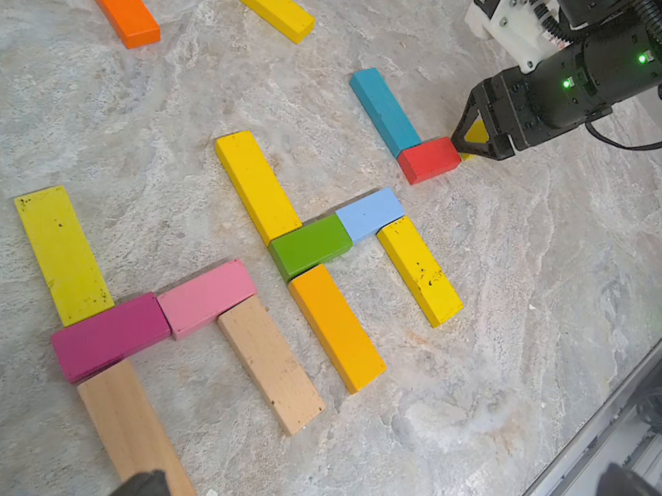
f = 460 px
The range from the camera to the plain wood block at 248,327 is 316 mm.
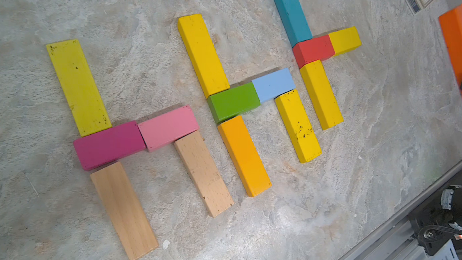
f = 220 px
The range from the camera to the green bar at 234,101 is 275 mm.
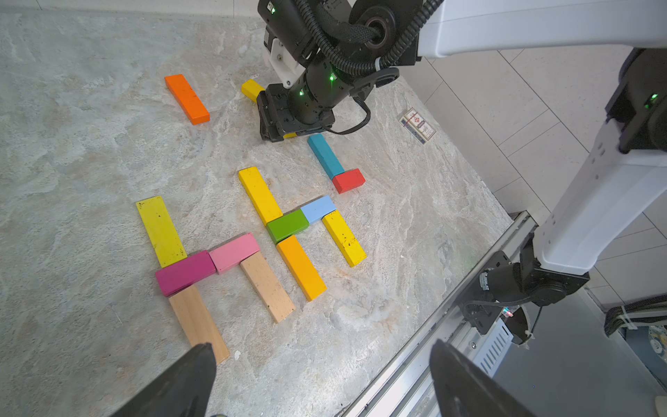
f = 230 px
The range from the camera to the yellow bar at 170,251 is 283 mm.
